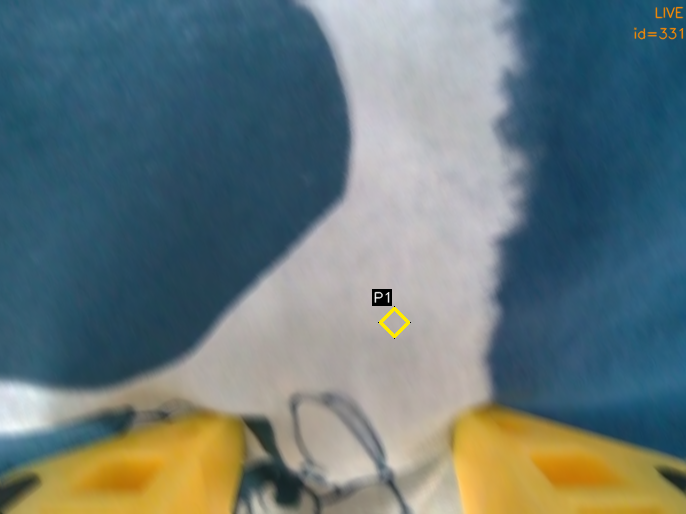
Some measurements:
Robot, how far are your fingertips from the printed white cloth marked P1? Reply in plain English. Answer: Looks like 0.029 meters.
